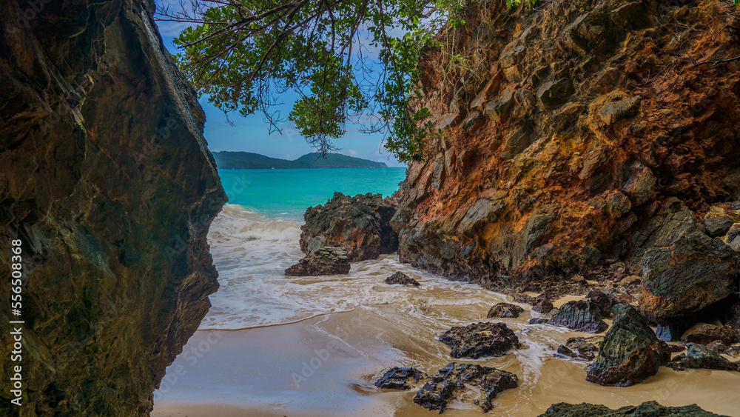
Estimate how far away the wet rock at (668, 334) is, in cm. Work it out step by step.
Edge pixels: (656, 334), (681, 333)
Actual size ≈ 35.1 cm
Size in the image = √((681 - 656)² + (334 - 333)²) = 25 px
Focal length ≈ 370 px
Depth = focal length · actual size / size in the image = 370 · 35.1 / 25 = 519.5 cm
